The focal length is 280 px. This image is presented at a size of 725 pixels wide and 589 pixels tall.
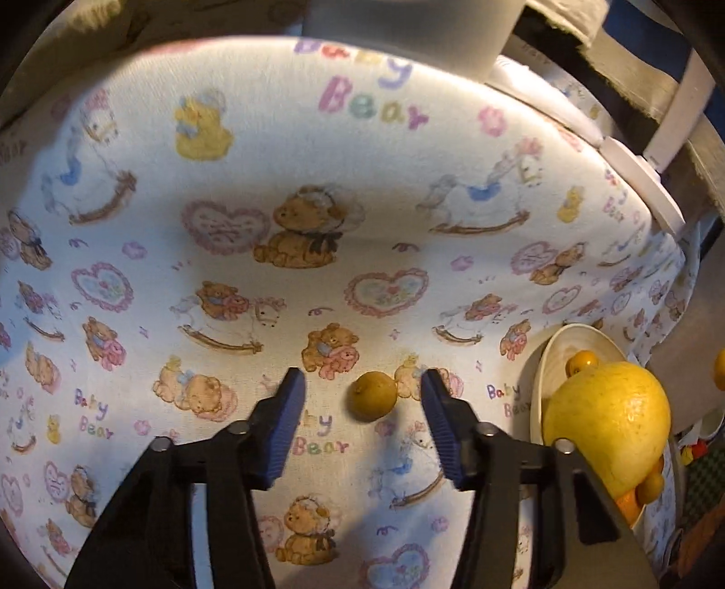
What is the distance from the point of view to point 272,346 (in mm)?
131

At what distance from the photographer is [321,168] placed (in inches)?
2.64

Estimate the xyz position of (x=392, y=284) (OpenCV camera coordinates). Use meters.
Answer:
(0.013, -0.008, 0.116)

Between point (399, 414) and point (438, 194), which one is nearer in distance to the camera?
point (438, 194)

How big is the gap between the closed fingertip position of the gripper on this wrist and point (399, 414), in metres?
0.036

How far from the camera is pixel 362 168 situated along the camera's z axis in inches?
2.71

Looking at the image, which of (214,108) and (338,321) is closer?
(214,108)

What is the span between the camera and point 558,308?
165mm

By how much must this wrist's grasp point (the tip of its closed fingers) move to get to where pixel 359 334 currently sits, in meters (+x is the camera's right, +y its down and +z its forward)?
(-0.001, -0.019, 0.009)

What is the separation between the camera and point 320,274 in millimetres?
104

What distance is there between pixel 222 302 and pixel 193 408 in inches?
2.44

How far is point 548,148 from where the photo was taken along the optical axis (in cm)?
6.8

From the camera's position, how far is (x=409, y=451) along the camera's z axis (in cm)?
13.1

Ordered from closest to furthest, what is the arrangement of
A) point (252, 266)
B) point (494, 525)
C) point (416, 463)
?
1. point (494, 525)
2. point (252, 266)
3. point (416, 463)

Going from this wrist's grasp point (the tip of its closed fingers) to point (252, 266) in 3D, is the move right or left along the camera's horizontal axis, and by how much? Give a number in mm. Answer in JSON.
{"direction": "left", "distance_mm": 39}

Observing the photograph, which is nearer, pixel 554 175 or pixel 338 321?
pixel 554 175

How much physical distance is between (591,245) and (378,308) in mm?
124

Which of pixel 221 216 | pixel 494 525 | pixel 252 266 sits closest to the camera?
pixel 494 525

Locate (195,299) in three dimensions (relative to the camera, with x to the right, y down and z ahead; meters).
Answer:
(-0.069, -0.002, 0.102)

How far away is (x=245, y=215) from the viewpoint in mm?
75

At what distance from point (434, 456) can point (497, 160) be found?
0.463 feet

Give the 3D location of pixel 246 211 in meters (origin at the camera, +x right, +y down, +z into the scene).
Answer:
(-0.034, -0.027, 0.074)

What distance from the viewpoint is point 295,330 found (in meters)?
0.128

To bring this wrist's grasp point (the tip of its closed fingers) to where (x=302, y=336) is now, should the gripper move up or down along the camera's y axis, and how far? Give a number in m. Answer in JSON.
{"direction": "up", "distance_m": 0.018}

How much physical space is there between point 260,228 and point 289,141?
0.101 feet

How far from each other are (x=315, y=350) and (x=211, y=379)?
5.8 cm

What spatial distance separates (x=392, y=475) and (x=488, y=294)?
10.5 centimetres
